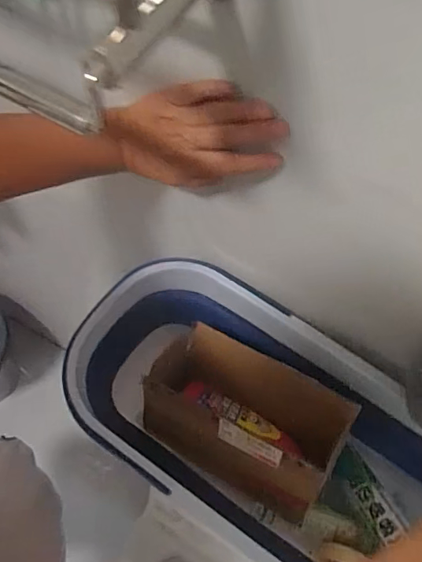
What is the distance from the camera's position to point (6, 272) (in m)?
1.153

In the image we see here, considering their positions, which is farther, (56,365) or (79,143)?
(56,365)

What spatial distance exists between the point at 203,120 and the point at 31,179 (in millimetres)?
158

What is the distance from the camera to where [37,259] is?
114.8 centimetres

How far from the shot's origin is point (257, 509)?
58.9 cm

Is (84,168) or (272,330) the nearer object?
(84,168)

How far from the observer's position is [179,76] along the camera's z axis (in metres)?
0.419

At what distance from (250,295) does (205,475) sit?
0.237m

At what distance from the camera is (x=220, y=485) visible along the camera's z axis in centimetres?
60.2

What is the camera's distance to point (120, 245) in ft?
3.750

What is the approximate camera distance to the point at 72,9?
40.7cm

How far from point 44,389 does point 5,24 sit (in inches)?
37.70

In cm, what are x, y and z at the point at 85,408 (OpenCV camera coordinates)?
(-13.7, 13.9, 52.7)

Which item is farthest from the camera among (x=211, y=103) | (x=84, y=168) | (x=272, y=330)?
(x=272, y=330)

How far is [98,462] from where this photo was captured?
1124 millimetres

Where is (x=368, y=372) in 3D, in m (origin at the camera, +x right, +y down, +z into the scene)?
(0.187, 0.109, 0.575)

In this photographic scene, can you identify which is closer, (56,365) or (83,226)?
(83,226)

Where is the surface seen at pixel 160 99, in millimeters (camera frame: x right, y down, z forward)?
(-43, -154, 426)

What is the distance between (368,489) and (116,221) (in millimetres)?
773

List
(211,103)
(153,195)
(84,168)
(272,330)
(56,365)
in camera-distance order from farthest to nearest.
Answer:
(56,365) > (153,195) > (272,330) > (84,168) > (211,103)

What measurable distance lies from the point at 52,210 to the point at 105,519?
686 millimetres

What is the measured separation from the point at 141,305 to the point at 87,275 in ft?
1.762

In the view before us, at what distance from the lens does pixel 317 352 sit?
23.70 inches
